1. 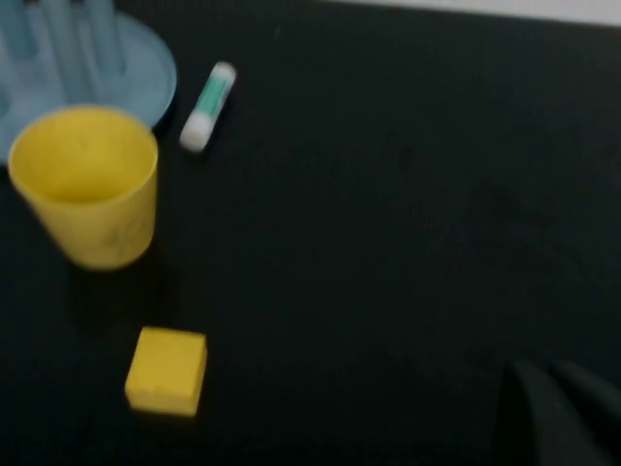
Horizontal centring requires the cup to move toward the right.
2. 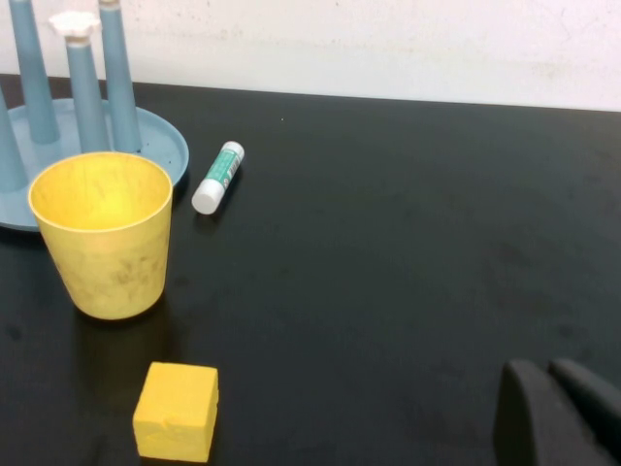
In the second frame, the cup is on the left.
